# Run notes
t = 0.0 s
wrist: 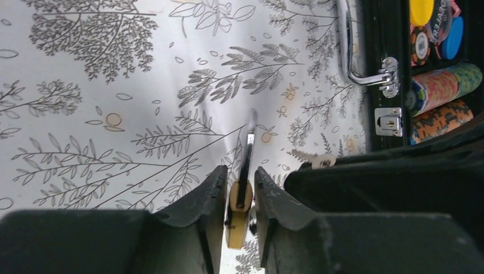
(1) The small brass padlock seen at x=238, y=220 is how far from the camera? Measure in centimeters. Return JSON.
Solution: {"answer_cm": 14.9}
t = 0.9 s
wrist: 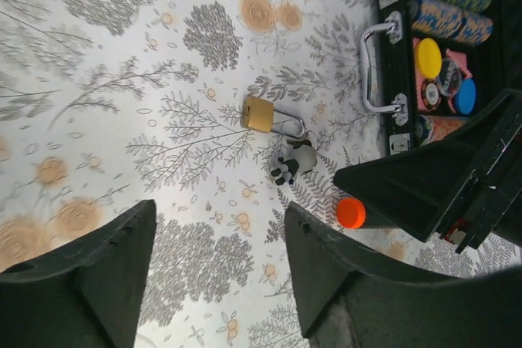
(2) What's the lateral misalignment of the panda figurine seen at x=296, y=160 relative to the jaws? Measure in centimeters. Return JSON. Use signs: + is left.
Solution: {"left_cm": -7.4}
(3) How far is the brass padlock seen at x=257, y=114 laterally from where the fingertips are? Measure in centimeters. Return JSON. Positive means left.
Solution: {"left_cm": -3.3}
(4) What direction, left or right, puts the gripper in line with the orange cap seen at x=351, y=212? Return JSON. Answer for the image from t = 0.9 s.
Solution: {"answer": "right"}
